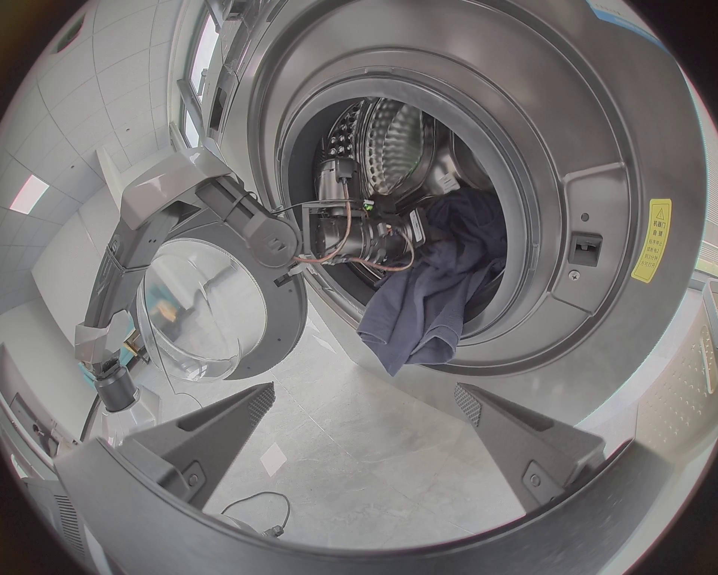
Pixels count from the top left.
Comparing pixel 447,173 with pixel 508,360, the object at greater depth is pixel 447,173.
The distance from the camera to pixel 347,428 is 484 mm.
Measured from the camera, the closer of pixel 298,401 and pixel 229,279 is pixel 229,279.
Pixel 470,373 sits 243 mm from the camera.
